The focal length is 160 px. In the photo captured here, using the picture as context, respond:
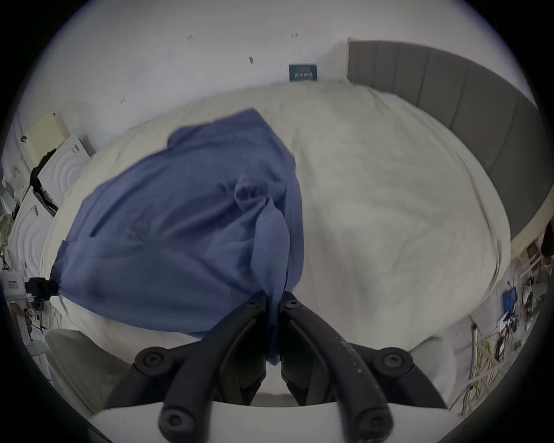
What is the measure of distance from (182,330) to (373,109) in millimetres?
599

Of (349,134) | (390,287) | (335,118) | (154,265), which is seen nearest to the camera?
(390,287)

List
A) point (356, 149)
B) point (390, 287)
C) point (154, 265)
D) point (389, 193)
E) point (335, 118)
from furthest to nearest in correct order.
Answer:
point (335, 118) > point (356, 149) > point (389, 193) > point (154, 265) > point (390, 287)

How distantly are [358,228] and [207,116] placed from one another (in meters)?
0.529

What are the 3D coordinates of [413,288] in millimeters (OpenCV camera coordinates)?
(138, 68, 119)

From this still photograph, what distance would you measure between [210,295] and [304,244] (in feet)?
0.350

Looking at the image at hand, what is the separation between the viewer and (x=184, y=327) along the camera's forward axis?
125 mm

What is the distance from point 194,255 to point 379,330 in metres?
0.201

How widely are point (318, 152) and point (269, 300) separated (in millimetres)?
231

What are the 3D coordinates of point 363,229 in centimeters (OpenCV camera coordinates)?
(9.4, 0.8, 16.2)

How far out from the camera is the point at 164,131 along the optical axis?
427 mm

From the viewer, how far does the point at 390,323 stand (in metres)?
0.108

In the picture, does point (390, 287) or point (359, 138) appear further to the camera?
point (359, 138)

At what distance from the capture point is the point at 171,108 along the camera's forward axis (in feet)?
2.603

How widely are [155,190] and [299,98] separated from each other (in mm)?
466

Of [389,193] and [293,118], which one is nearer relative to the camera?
[389,193]

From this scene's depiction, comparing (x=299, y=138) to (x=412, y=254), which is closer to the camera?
(x=412, y=254)

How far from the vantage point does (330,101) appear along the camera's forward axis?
1.240ft

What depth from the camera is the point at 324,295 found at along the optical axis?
0.437ft

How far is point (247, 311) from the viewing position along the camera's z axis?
0.263 ft

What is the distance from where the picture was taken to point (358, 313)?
0.394ft

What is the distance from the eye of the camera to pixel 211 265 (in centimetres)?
15.3

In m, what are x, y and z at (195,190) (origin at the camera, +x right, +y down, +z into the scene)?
(-0.117, -0.045, 0.215)
